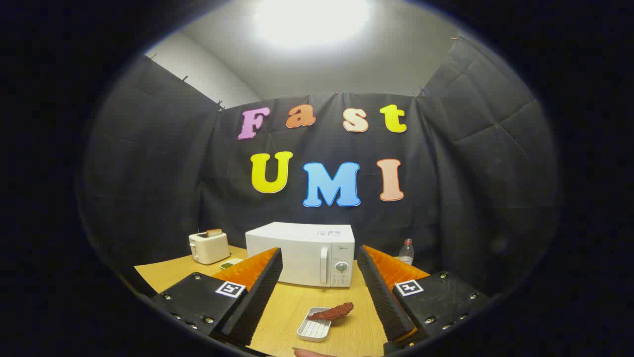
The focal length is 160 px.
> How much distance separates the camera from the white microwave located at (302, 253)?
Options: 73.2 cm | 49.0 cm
49.0 cm
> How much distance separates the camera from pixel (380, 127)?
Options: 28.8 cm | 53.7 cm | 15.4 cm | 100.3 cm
100.3 cm
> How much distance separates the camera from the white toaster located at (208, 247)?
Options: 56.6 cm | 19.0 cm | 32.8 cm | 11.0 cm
56.6 cm
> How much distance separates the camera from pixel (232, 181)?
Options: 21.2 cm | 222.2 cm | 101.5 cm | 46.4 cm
101.5 cm
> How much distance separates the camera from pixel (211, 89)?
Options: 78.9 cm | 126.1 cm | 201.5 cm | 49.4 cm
126.1 cm
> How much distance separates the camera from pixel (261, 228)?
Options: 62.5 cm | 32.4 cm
62.5 cm
